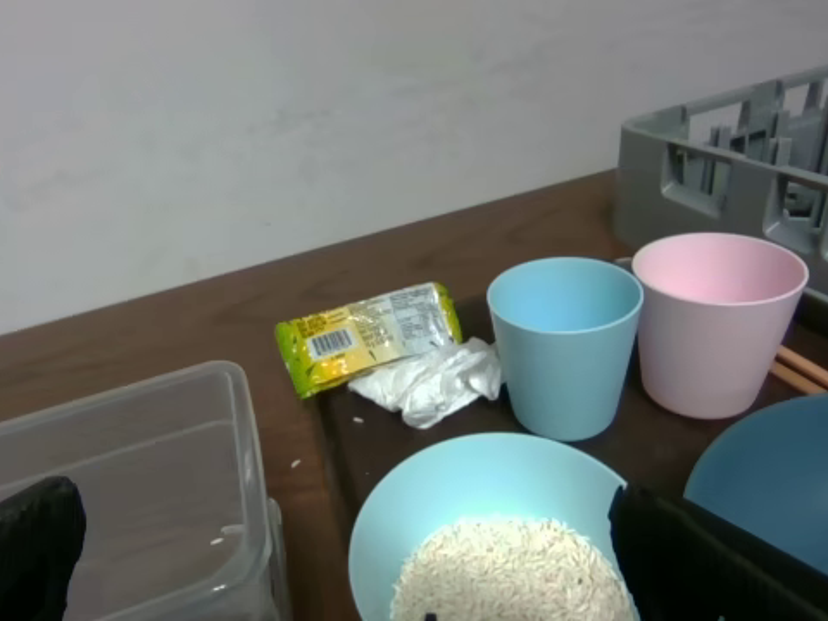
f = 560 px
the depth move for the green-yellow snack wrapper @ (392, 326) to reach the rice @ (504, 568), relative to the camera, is closer
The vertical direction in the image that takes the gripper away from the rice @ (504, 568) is up.
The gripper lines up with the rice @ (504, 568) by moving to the right.
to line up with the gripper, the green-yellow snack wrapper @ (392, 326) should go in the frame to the left.
